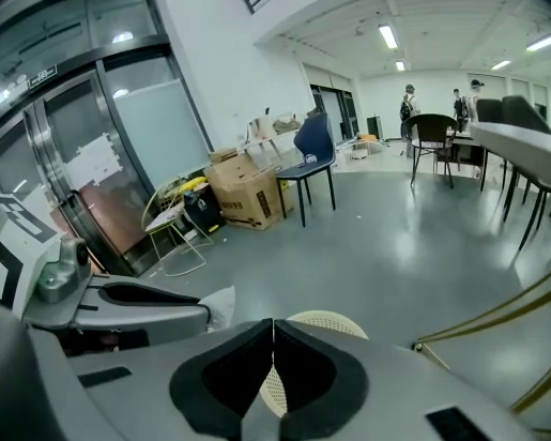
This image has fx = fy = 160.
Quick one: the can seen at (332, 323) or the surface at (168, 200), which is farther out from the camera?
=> the surface at (168, 200)
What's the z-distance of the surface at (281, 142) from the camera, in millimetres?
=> 2363 mm
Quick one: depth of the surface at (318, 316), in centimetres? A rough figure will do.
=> 39 cm
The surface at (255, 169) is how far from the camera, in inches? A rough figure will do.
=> 70 in
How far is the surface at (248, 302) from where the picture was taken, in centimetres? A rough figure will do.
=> 83 cm
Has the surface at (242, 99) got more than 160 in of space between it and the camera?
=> no
